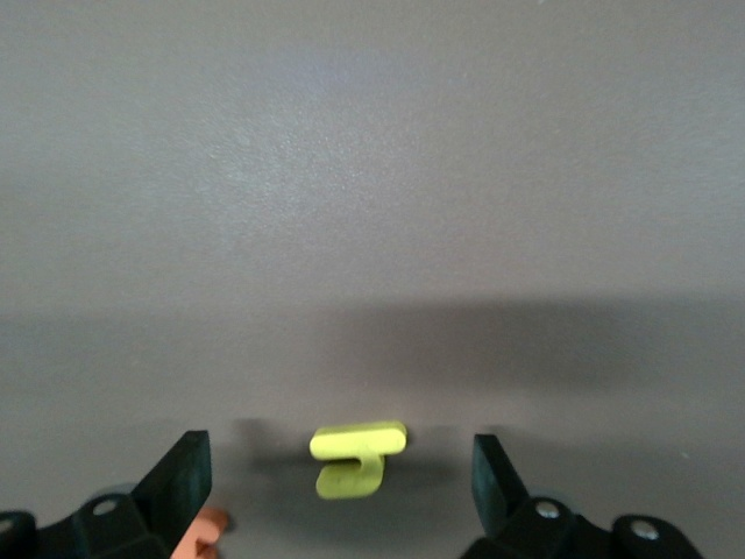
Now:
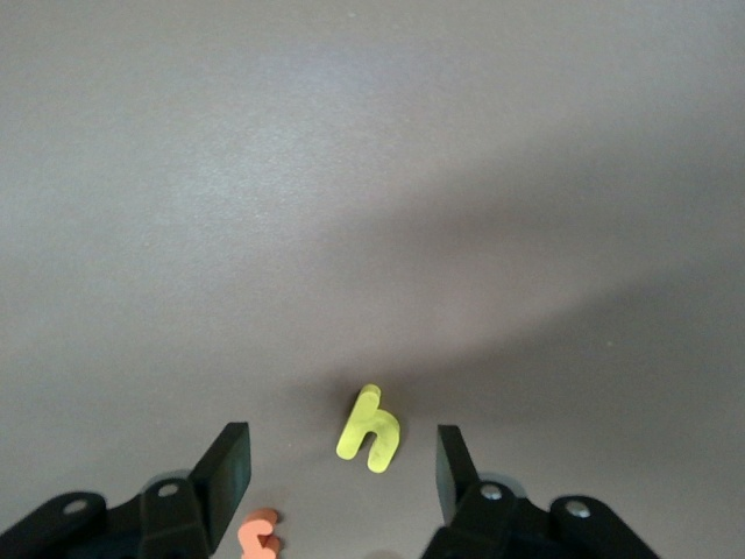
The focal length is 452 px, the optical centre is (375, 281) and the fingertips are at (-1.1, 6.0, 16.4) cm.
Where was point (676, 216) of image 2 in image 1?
out of view
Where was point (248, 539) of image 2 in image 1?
[185, 544]
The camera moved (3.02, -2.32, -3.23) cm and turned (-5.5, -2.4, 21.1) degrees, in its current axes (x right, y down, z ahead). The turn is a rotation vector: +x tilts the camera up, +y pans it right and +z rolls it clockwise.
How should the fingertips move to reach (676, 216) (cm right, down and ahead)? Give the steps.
Match in image 1: out of view, so can't triangulate
Estimated depth ~ 16.7 cm
Right of the camera ~ 11.3 cm
Down from the camera ~ -2.4 cm
Offset = (right, down, depth) - fingertips = (11.3, -2.4, 16.7) - (-1.1, 6.0, 16.4) = (12.4, -8.4, 0.3) cm
If I closed now, would that point be between the fingertips? no
